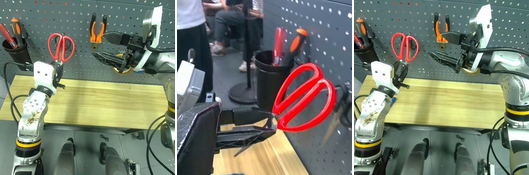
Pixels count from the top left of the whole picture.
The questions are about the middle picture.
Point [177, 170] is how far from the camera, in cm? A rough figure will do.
Roughly 6 cm.
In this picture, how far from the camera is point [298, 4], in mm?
Roughly 433 mm.
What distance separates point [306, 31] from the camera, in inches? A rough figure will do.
Roughly 16 in.
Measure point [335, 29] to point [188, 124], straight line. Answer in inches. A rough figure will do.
Roughly 12 in.
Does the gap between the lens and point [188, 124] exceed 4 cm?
Yes.
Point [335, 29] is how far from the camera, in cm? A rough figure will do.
Roughly 33 cm.
